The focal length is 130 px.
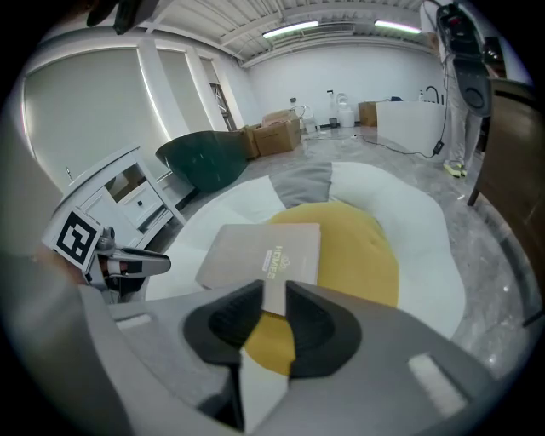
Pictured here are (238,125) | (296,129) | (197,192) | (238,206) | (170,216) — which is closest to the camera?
(238,206)

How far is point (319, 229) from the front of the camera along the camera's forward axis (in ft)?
0.780

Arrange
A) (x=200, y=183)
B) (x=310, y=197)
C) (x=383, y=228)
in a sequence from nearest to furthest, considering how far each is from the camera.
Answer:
(x=383, y=228)
(x=310, y=197)
(x=200, y=183)

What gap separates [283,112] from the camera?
1.729 meters

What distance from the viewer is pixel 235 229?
316 millimetres

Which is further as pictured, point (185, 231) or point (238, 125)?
point (238, 125)

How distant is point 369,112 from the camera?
203.1 centimetres

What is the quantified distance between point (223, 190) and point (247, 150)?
2.946ft

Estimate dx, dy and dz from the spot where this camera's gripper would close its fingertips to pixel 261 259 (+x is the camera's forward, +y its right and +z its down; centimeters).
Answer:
(13.0, -1.8, 2.6)

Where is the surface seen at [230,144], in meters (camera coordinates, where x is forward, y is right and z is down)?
(1.297, -0.497, -0.835)

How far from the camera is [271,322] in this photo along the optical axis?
0.174 meters

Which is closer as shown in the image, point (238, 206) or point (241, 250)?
point (241, 250)

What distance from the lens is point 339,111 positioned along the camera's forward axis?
2473 millimetres

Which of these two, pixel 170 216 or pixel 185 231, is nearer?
pixel 185 231

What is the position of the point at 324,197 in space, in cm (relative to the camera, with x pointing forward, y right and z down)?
(40.3, 16.3, -6.8)

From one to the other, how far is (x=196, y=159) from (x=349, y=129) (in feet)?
10.035

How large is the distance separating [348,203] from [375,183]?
3.74 inches

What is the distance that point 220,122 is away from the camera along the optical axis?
6.203 feet

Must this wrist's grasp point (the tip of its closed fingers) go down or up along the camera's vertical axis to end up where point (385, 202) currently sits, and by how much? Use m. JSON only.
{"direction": "up", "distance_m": 0.090}

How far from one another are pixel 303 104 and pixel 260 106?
1255 mm

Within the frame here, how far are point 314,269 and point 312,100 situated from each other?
13.608 feet

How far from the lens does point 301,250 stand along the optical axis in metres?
0.218

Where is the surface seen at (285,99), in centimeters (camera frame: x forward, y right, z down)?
(277.9, 31.5, -327.2)

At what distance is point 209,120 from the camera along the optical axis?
1807 millimetres

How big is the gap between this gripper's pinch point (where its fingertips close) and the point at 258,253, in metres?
0.144

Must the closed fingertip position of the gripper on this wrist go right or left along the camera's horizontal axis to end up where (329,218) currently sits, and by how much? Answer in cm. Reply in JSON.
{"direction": "right", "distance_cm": 13.3}

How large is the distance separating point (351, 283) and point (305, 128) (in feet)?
12.186
